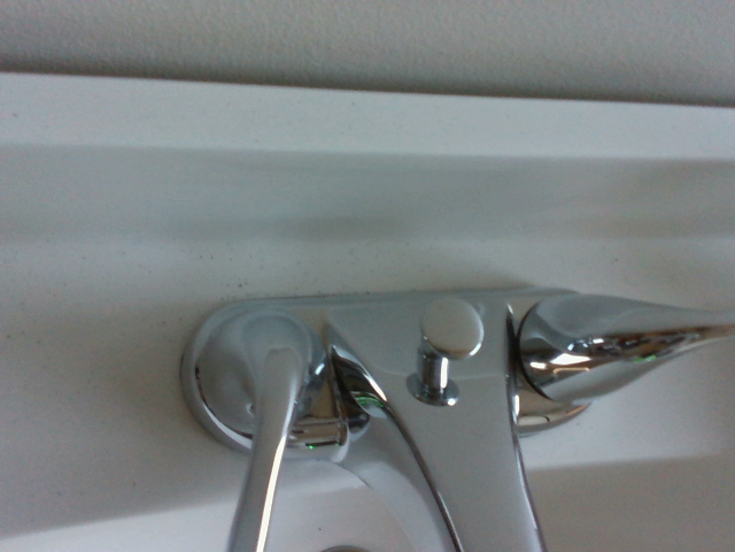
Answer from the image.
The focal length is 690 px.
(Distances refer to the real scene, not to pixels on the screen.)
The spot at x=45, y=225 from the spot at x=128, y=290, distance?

1.6 inches

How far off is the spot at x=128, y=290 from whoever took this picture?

11.2 inches

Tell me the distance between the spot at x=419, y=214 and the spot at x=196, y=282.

4.2 inches

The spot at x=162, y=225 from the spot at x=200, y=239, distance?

0.7 inches

